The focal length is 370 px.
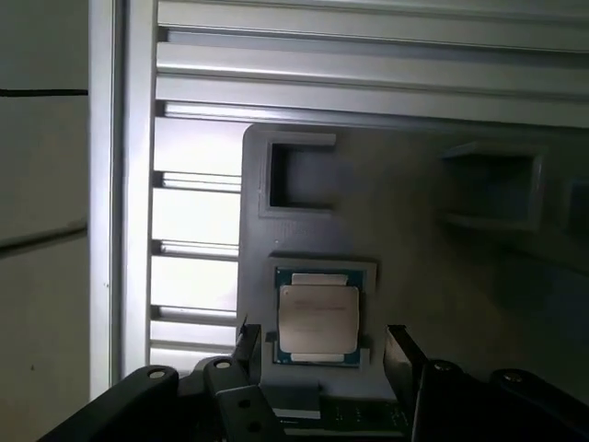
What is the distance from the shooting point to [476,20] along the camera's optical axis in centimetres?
19.3

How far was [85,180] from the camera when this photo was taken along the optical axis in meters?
1.04

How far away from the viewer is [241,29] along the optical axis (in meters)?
0.20

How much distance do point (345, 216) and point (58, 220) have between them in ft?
3.67

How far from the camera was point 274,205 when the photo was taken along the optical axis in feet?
0.59

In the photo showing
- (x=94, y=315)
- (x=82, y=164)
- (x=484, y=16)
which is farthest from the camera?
(x=82, y=164)

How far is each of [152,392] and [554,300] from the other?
21.6 cm

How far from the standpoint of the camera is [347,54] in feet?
0.65

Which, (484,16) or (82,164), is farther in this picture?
(82,164)

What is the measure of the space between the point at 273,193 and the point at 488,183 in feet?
0.38

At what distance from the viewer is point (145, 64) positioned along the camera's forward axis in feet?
0.66

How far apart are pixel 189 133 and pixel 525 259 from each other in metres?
0.20

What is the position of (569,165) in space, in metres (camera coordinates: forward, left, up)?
(0.196, -0.149, 0.033)

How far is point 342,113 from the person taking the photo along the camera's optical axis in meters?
0.20

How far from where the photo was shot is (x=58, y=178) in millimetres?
1042

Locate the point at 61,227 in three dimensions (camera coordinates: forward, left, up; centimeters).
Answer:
(105.6, 68.6, -0.7)

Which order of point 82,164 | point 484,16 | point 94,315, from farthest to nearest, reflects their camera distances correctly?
1. point 82,164
2. point 94,315
3. point 484,16

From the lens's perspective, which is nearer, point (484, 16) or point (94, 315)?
point (484, 16)

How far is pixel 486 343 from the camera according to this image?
0.21 m

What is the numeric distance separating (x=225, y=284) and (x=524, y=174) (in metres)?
0.16

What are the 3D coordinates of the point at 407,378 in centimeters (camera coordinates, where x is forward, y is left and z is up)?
(11.7, -3.6, -4.9)

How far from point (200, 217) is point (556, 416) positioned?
0.583 ft

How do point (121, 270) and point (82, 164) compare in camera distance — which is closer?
point (121, 270)
